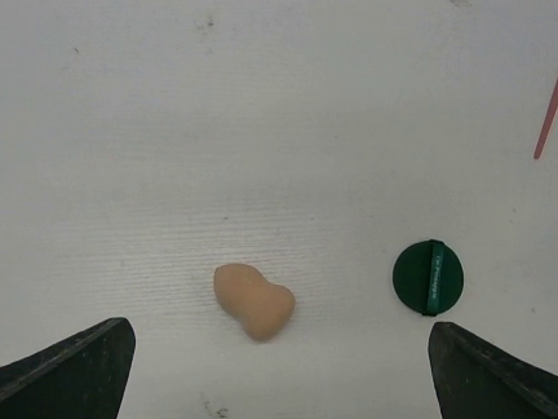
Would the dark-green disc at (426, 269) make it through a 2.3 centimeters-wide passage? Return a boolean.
false
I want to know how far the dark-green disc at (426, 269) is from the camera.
about 351 millimeters
